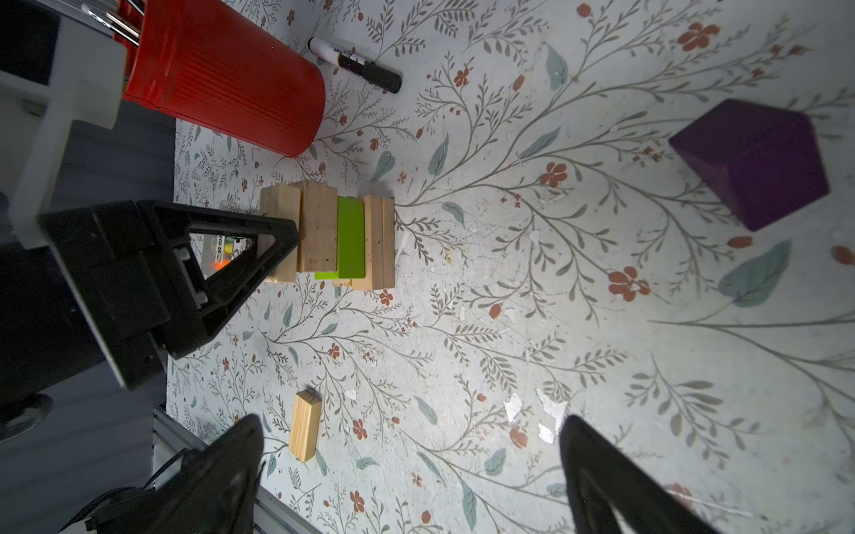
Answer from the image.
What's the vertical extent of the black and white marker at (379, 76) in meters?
0.016m
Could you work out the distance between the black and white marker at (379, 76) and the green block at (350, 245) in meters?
0.149m
